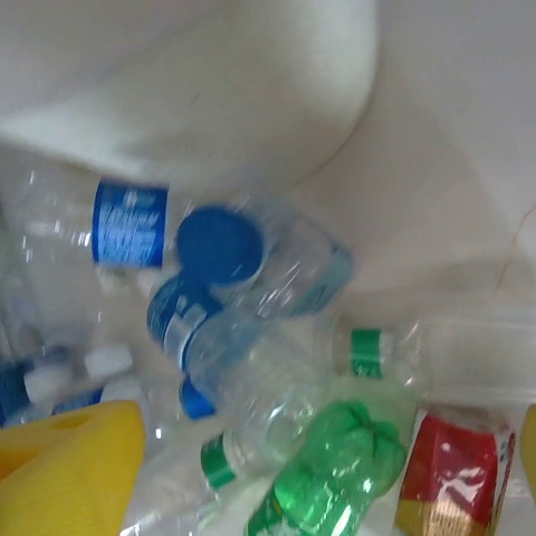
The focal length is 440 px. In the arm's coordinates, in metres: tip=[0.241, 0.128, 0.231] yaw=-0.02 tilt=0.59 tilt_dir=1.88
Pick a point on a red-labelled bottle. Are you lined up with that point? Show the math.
Red-labelled bottle: at (456, 475)
Where the gripper would land: (396, 347)
Error right in the image: about 0.034 m
Error up in the image: about -0.065 m
Image right, in the arm's axes = (cos(yaw), sin(yaw)) = (cos(-0.02), sin(-0.02)) = (1.000, -0.020)
Image up, in the arm's axes = (-sin(yaw), cos(yaw)) = (0.020, 1.000)
Move = error right * image right + error up * image up = 0.034 * (1.000, -0.020) + (-0.065) * (0.020, 1.000) = (0.033, -0.066) m
New position = tip + move = (0.241, 0.128) + (0.033, -0.066) = (0.274, 0.062) m
Length of the move = sqrt(0.033^2 + (-0.066)^2) = 0.074 m
Lined up (within 0.02 m)? 0.074 >= 0.02, so no
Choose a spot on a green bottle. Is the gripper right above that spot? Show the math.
Green bottle: at (336, 469)
Where the gripper would land: (396, 347)
Error right in the image: about -0.034 m
Error up in the image: about -0.072 m
Image right, in the arm's axes = (cos(yaw), sin(yaw)) = (cos(-0.02), sin(-0.02)) = (1.000, -0.020)
Image up, in the arm's axes = (-sin(yaw), cos(yaw)) = (0.020, 1.000)
Move = error right * image right + error up * image up = -0.034 * (1.000, -0.020) + (-0.072) * (0.020, 1.000) = (-0.035, -0.071) m
New position = tip + move = (0.241, 0.128) + (-0.035, -0.071) = (0.206, 0.057) m
Length of the move = sqrt((-0.035)^2 + (-0.071)^2) = 0.079 m
Lined up (within 0.02 m)? 0.079 >= 0.02, so no
